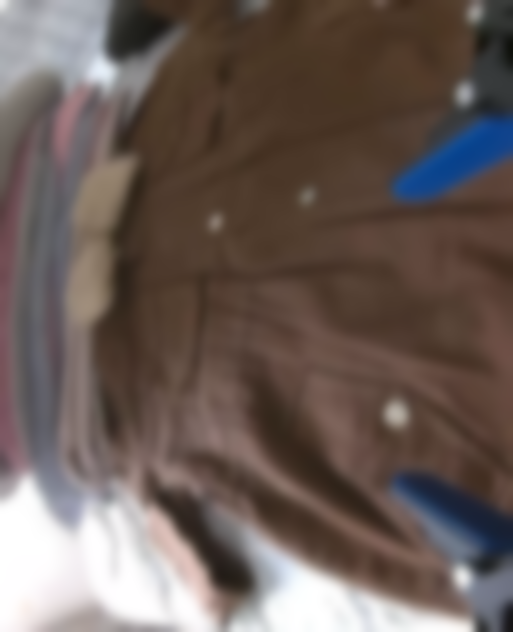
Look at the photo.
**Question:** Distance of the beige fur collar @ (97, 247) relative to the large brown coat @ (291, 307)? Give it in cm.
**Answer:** 34.3 centimetres

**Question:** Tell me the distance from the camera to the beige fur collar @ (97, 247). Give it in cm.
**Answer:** 44.7 centimetres

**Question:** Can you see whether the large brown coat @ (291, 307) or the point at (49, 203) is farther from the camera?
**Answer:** the point at (49, 203)

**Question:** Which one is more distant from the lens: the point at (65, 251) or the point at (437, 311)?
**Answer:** the point at (65, 251)

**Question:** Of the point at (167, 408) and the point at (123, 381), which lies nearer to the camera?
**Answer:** the point at (167, 408)

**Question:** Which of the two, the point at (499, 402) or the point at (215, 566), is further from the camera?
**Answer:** the point at (215, 566)

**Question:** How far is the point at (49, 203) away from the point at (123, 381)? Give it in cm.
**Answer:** 40.4 centimetres

